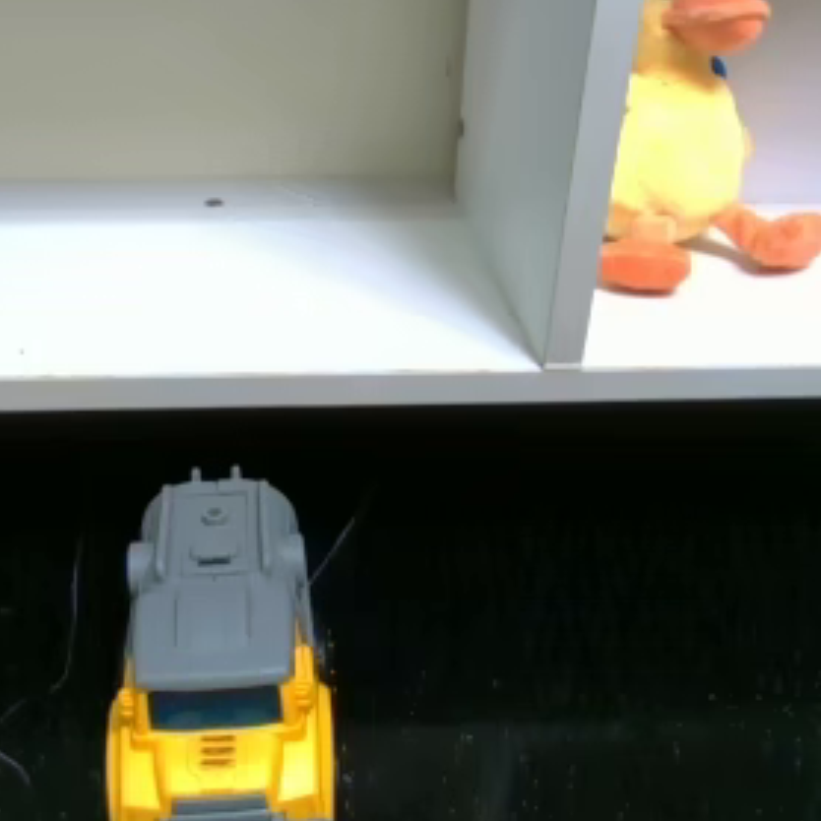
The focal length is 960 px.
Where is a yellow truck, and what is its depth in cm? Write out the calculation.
Location: (222, 748)
Edges: (125, 676), (320, 676)
Size in the image = 320 - 125 = 195 px
True size ≈ 4.8 cm
Depth = focal length · true size / size in the image = 960 · 4.8 / 195 = 23.6 cm
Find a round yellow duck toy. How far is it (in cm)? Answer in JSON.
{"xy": [680, 134], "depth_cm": 34.4}
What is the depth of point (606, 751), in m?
0.291
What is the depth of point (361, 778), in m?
0.282
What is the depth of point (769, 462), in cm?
42.7
